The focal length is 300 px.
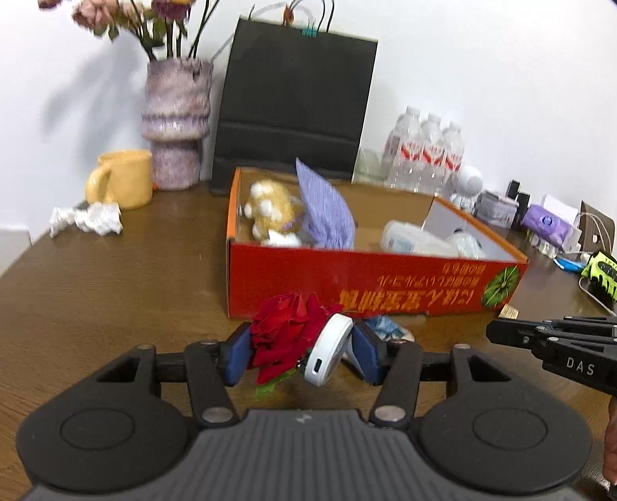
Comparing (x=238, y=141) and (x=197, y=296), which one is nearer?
(x=197, y=296)

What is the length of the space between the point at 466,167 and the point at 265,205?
0.581 metres

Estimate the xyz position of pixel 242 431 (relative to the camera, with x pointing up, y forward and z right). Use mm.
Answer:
(-38, 52, -14)

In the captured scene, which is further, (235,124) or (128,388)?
(235,124)

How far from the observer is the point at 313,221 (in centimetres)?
28.7

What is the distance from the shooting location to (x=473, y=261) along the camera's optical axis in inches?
9.77

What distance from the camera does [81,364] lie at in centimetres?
15.3

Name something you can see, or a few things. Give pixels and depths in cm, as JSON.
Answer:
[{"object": "red cardboard box", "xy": [365, 284], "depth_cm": 23.4}, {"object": "vase", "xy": [176, 122], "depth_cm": 43.0}, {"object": "yellow mug", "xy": [125, 177], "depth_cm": 37.1}]

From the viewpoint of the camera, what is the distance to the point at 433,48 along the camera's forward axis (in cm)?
53.4

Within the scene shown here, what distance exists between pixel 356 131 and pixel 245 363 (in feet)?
1.561

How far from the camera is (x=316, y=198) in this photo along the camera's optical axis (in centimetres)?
32.6

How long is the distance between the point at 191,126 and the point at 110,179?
0.168 metres

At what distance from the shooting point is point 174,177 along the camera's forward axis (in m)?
0.486

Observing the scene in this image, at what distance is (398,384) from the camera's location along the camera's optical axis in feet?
0.237

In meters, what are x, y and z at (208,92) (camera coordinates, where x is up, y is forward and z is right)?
(0.285, 0.455, -0.179)

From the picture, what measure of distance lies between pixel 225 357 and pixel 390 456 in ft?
0.241

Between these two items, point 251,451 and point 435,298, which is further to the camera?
point 435,298

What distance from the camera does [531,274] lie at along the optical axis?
0.438m
